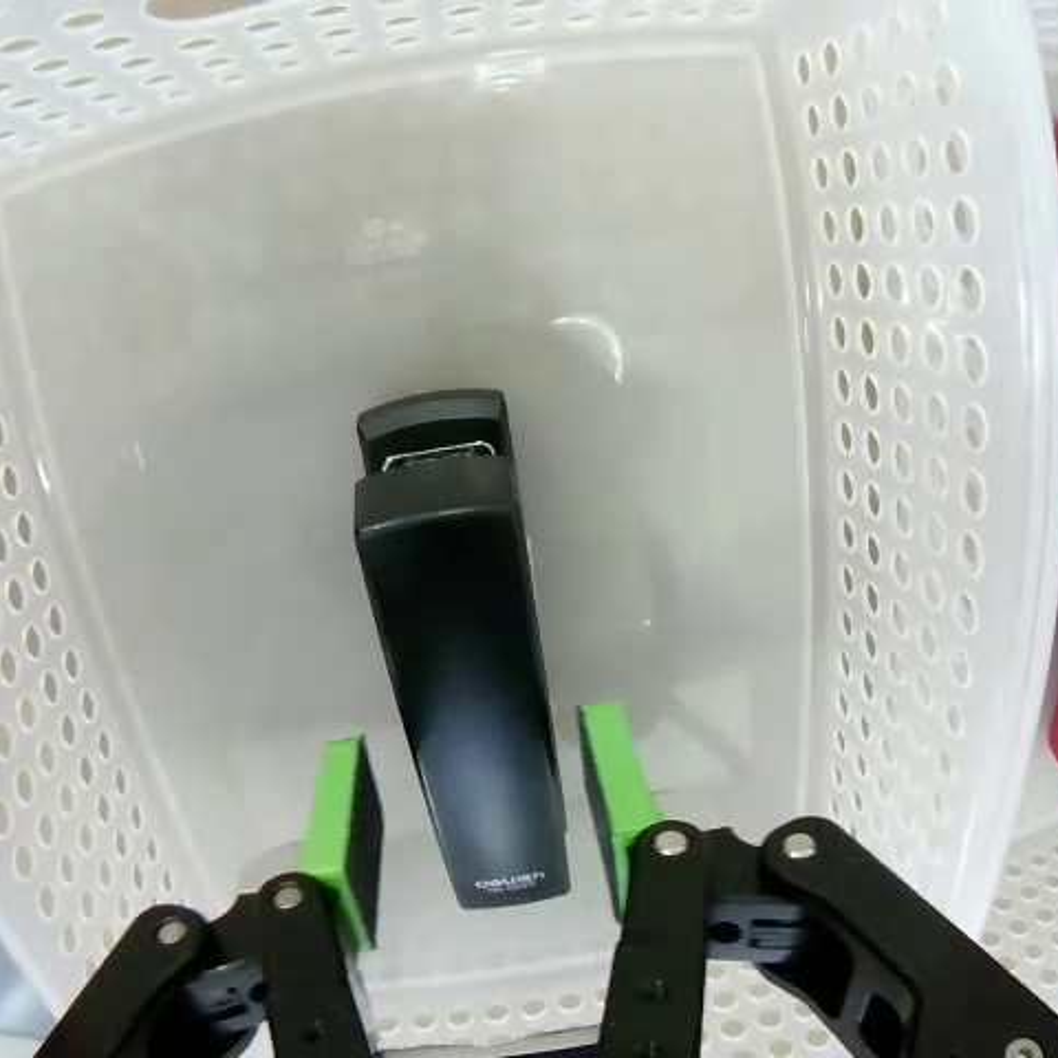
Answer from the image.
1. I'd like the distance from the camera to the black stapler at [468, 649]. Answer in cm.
~13.8 cm.
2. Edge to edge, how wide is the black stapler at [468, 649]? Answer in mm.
~27 mm.
